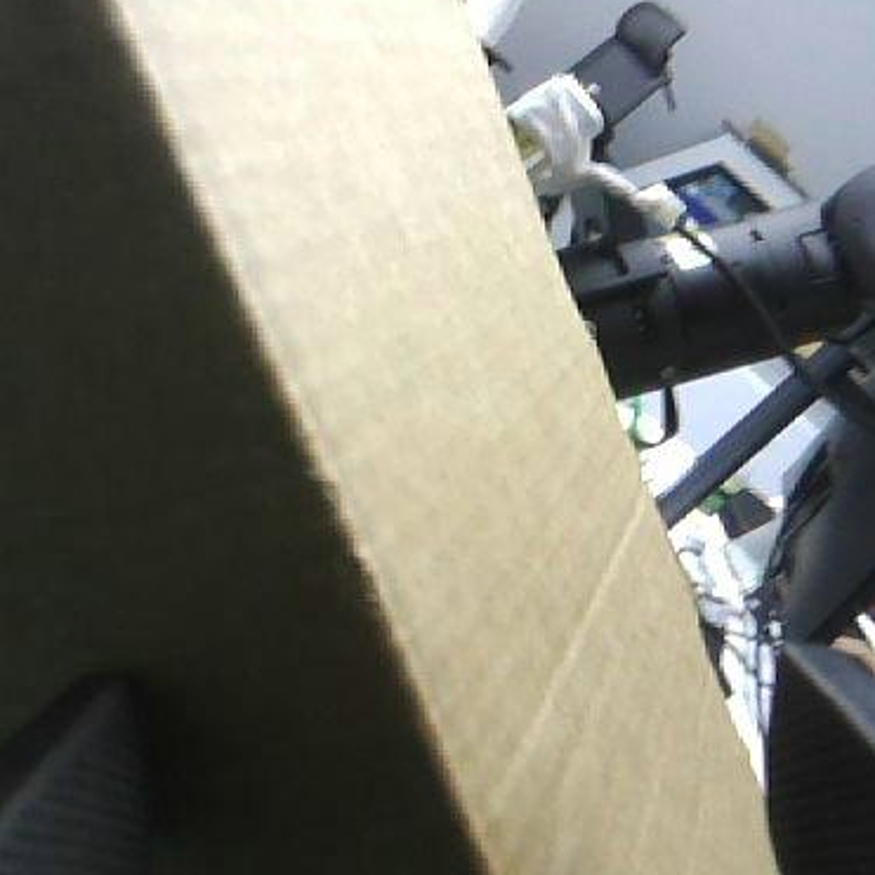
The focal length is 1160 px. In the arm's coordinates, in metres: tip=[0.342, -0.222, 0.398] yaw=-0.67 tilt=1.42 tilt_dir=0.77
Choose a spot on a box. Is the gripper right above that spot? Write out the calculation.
Box: at (170, 404)
Spot straight below the gripper: (456, 745)
Error right in the image ≈ -0.043 m
Error up in the image ≈ 0.008 m
Image right, in the arm's axes = (cos(yaw), sin(yaw)) = (cos(-0.67), sin(-0.67)) = (0.784, -0.621)
Image up, in the arm's axes = (-sin(yaw), cos(yaw)) = (0.621, 0.784)
Move = error right × image right + error up × image up = -0.043 × (0.784, -0.621) + 0.008 × (0.621, 0.784) = (-0.029, 0.033) m
Goal = tip + move = (0.342, -0.222) + (-0.029, 0.033) = (0.313, -0.189) m
Distance to move = √((-0.029)² + 0.033²) = 0.044 m
Lined up (within 0.02 m)? 0.044 ≥ 0.02, so no
